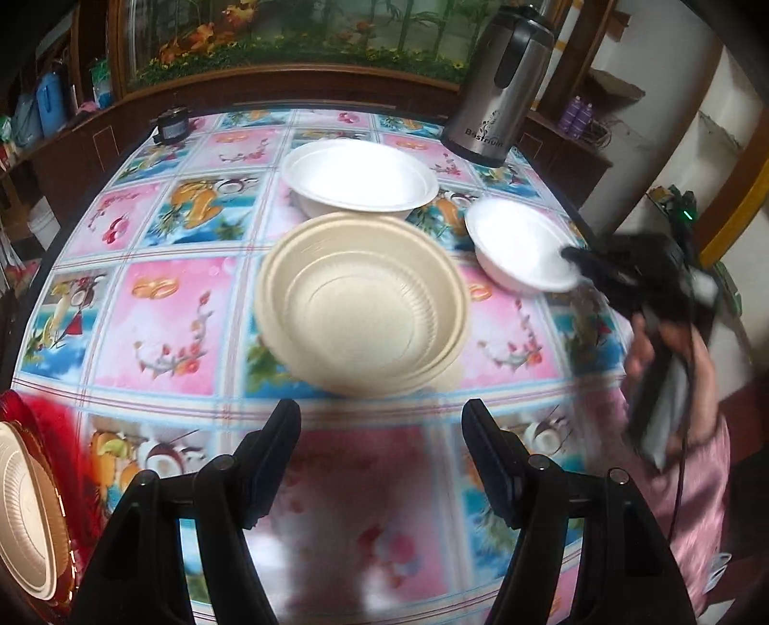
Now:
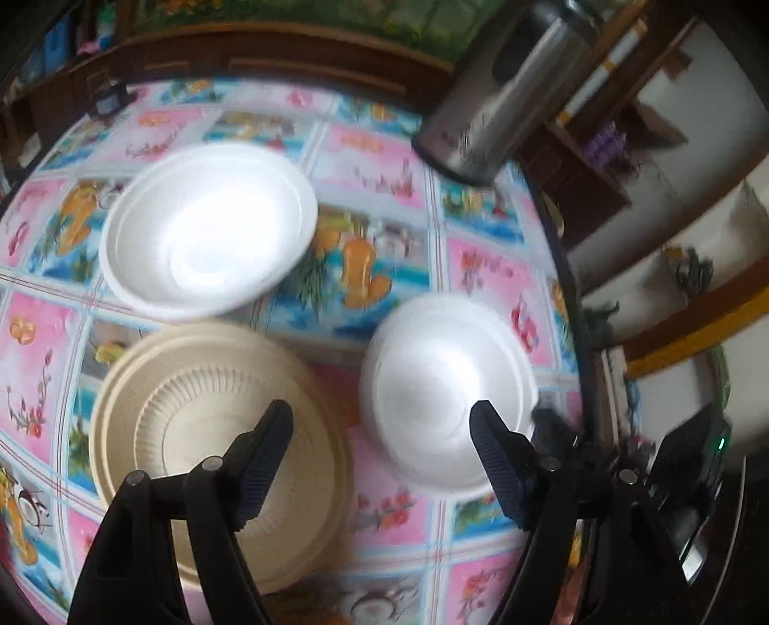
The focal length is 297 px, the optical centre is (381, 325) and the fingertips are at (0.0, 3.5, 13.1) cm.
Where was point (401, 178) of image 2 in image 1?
[447, 163]
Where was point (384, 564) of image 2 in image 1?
[540, 394]
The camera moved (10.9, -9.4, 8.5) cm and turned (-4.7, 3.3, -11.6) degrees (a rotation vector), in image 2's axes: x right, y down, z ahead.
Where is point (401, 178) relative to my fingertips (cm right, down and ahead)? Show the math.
In image 1: (447, 163)
Lens distortion: too large to triangulate
Depth by eye ≈ 30.0 cm
Right of the camera ≈ 2.3 cm
Down from the camera ≈ -16.4 cm
Offset = (right, down, depth) - fingertips = (2.3, -16.4, 30.0) - (0.0, 3.5, 13.1) = (2.3, -19.9, 16.9) cm
Is that point where the fingertips would close? no
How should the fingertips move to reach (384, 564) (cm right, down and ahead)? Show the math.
In image 1: (540, 394)
Lens distortion: too large to triangulate
Depth by eye ≈ 15.1 cm
Right of the camera ≈ 0.2 cm
Down from the camera ≈ 15.9 cm
Offset = (right, down, depth) - fingertips = (0.2, 15.9, 15.1) - (0.0, 3.5, 13.1) = (0.2, 12.4, 2.0) cm
Is that point where the fingertips would close? no
